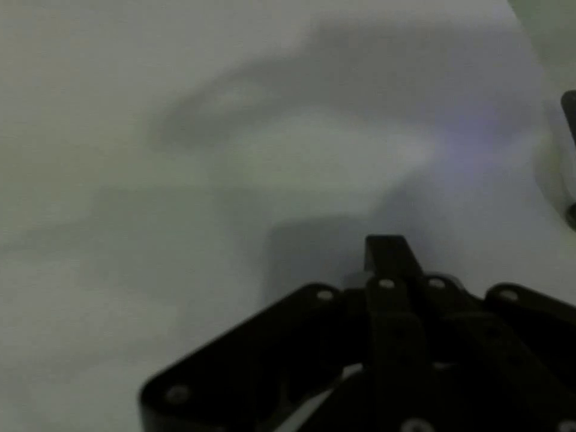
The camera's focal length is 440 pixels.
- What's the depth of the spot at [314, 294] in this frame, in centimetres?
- That's 11.9 centimetres.
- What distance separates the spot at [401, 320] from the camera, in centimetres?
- About 10.1 centimetres.
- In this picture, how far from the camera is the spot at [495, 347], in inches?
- 3.6 inches, roughly.
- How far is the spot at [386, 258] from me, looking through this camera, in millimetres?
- That's 145 millimetres.
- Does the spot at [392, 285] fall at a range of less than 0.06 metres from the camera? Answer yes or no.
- No
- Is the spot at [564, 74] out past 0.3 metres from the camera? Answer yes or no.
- Yes
